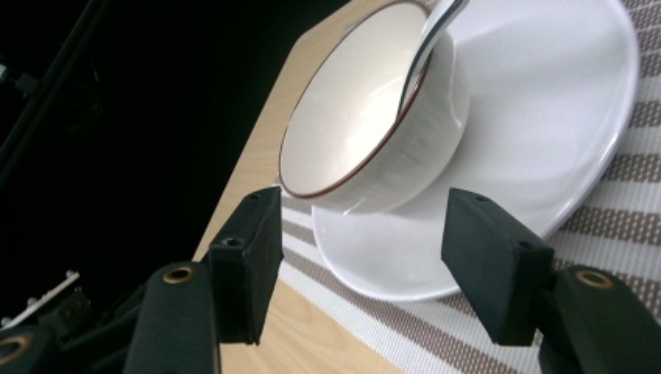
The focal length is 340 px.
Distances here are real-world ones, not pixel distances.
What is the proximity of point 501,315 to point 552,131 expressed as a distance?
10.9cm

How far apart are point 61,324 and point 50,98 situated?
75.8cm

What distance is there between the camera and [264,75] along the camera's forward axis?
1179mm

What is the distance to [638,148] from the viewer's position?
126mm

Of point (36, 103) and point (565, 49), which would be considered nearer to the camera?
point (565, 49)

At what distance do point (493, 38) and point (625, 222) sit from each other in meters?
0.131

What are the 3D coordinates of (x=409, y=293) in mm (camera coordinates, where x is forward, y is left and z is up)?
(156, -37, -49)

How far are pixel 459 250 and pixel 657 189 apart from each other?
83mm

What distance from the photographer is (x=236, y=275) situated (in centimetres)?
7.0

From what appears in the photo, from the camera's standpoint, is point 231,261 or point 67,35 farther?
point 67,35

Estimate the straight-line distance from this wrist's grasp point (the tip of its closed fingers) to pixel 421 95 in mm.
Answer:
53

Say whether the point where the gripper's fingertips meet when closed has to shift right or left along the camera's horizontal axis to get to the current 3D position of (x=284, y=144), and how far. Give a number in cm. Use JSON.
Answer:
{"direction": "left", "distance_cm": 3.8}

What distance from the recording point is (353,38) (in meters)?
0.205

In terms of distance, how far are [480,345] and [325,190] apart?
91 millimetres

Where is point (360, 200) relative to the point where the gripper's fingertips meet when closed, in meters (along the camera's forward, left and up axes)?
(0.044, -0.005, 0.000)

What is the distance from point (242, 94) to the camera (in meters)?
1.147

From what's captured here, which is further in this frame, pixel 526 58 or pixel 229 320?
pixel 526 58

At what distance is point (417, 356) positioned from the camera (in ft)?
0.524

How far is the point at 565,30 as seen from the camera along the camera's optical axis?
16.2 cm

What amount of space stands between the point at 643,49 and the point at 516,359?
136 mm

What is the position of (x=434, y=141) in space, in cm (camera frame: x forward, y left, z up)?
(14.3, -4.4, 1.9)

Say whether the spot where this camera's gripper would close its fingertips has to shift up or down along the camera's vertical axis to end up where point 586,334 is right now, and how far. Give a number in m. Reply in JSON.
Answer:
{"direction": "down", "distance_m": 0.016}

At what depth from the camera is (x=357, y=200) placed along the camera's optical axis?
0.513ft

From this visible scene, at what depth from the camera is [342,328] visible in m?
0.208

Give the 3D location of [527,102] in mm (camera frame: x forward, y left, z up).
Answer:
(166, -98, 42)

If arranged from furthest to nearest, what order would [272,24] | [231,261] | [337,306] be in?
[272,24] > [337,306] > [231,261]

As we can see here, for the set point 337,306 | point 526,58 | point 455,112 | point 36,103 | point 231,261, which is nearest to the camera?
point 231,261
